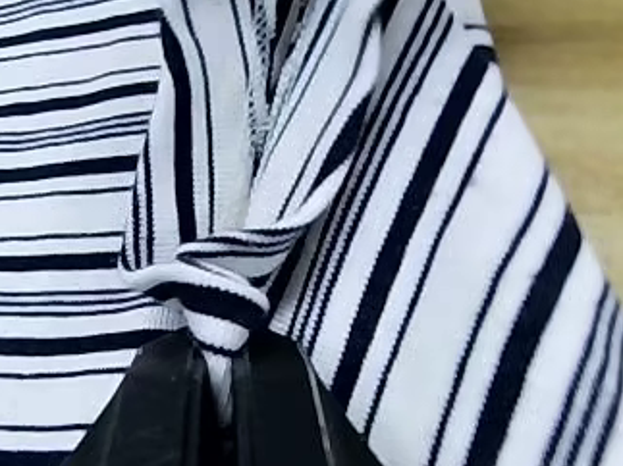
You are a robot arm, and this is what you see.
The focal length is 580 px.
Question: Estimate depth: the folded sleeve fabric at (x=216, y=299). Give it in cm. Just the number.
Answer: 8.7

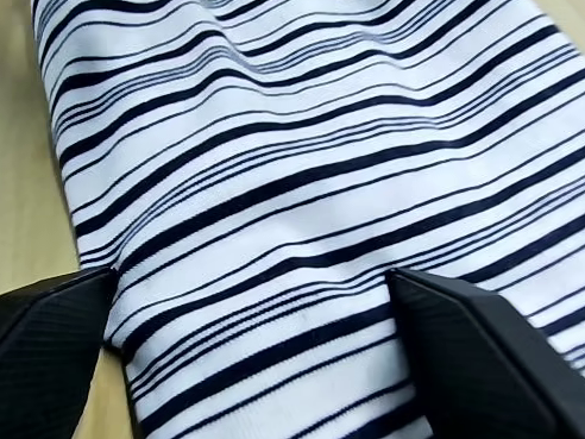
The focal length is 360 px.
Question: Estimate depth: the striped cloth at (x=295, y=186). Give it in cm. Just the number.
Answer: 10.6

